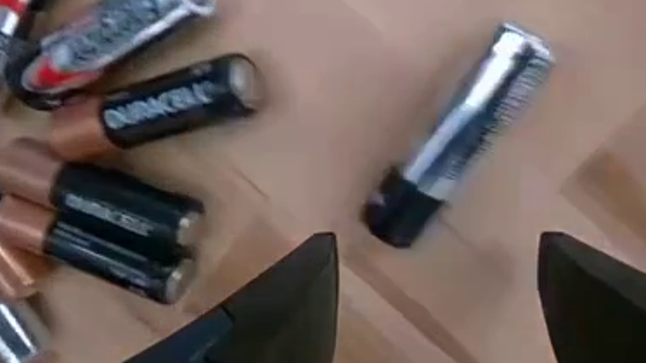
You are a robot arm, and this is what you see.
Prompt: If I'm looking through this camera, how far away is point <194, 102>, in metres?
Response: roughly 0.117 metres

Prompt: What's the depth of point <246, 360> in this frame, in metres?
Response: roughly 0.063 metres

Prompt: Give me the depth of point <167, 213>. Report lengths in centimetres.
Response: roughly 13.0 centimetres

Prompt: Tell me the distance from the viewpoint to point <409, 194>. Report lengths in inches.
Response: roughly 4.3 inches

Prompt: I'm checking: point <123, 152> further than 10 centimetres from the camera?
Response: yes

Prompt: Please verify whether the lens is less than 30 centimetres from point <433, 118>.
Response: yes

